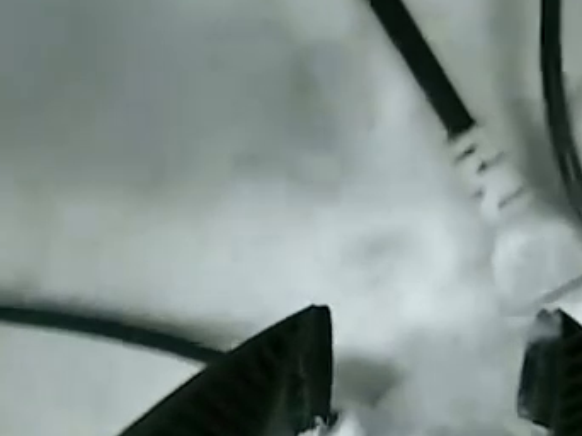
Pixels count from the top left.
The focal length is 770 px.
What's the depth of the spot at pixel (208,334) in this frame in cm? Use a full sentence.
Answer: The spot at pixel (208,334) sits 15.6 cm from the camera.
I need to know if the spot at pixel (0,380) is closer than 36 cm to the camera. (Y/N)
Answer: Y.
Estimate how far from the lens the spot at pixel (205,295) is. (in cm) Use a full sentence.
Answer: From the viewpoint of this photo, the spot at pixel (205,295) is 15.3 cm away.
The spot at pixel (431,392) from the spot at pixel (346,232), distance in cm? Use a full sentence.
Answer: The Euclidean distance from the spot at pixel (431,392) to the spot at pixel (346,232) measures 4.0 cm.
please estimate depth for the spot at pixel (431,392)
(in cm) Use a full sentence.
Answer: In camera coordinates, the spot at pixel (431,392) has a depth of 15.8 cm.
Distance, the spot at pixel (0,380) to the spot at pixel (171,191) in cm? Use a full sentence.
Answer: The straight-line distance between the spot at pixel (0,380) and the spot at pixel (171,191) is 5.5 cm.
